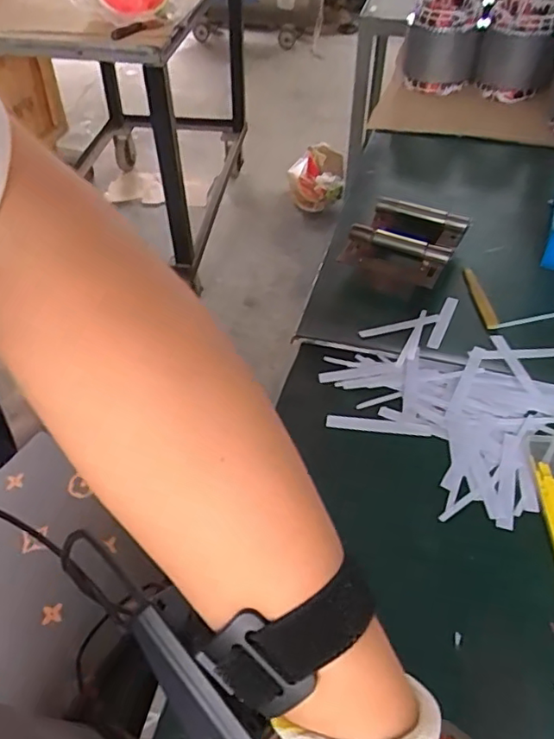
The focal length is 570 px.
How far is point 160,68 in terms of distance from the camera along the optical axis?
1.314 meters

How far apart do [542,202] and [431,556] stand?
736mm

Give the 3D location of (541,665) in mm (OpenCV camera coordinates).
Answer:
(210, 235, 456)

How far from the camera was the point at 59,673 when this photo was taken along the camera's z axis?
28.52 inches

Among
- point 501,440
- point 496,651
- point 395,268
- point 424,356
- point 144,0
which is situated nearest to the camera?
point 496,651

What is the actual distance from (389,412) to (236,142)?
222.5cm

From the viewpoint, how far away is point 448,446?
0.599 m

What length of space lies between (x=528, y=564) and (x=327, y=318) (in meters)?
0.363

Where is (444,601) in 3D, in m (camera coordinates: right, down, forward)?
(0.143, 0.198, 0.489)

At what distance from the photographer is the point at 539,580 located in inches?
19.66

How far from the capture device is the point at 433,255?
30.00 inches

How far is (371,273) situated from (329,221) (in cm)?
161.4

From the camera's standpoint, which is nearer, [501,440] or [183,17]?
[501,440]

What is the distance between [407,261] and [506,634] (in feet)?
1.567

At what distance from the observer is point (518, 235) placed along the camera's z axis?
850 mm

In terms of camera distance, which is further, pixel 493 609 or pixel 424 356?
pixel 424 356

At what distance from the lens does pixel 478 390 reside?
65.2 cm

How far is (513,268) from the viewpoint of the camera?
823 millimetres

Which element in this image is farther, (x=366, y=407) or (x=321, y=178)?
(x=321, y=178)

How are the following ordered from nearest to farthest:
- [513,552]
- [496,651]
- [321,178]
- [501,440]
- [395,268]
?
[496,651], [513,552], [501,440], [395,268], [321,178]

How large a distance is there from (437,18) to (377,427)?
106.7 centimetres

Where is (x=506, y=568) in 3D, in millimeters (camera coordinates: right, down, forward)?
(203, 176, 509)

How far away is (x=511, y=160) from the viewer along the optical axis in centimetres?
109.6
